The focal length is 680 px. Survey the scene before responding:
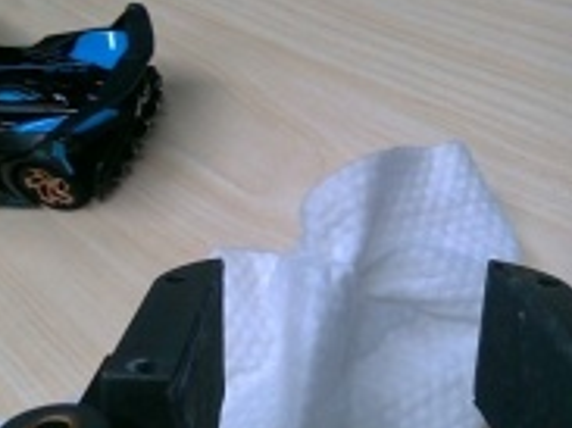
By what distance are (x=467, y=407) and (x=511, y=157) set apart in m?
0.080

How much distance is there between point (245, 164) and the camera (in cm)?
22.4

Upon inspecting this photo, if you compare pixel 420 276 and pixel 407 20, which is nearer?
pixel 420 276

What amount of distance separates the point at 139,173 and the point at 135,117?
0.019 metres

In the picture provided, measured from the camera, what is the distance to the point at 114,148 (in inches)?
9.01

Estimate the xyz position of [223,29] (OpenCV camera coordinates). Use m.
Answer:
(-0.025, -0.074, 0.279)

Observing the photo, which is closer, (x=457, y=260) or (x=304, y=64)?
(x=457, y=260)

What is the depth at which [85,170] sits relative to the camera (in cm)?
21.9

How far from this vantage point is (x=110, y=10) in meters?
0.312

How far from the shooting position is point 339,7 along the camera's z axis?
0.886 feet

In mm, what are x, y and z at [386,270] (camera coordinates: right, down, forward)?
(26, 15, 176)

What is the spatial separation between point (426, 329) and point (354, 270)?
0.023m

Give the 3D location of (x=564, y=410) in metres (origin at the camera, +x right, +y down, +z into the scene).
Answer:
(0.031, 0.022, 0.074)

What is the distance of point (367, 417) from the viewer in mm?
152

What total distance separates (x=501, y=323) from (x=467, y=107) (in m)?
0.132

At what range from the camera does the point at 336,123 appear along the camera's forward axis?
226mm

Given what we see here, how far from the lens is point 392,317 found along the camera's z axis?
0.560ft

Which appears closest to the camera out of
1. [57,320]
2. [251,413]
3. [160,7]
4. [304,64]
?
[251,413]

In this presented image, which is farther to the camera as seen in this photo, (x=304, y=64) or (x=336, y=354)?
(x=304, y=64)

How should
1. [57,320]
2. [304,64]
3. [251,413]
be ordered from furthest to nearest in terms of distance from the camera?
[304,64] → [57,320] → [251,413]

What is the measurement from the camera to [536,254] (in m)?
0.175

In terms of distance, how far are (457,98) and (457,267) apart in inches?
2.74

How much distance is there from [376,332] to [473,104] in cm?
8.8
